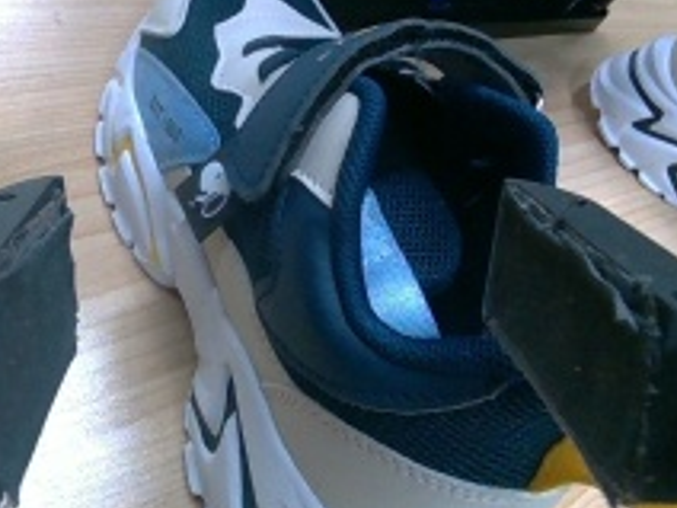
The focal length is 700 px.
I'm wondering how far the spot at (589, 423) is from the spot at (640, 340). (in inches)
Estimated: 0.6 in.

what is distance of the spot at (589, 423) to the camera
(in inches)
3.5 in.

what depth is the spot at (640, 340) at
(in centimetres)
Depth: 7.7 cm.

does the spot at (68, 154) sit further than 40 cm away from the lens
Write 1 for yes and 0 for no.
0

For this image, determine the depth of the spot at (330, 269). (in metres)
0.134 m, roughly.

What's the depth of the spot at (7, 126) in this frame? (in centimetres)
I'd say 20.7 cm.

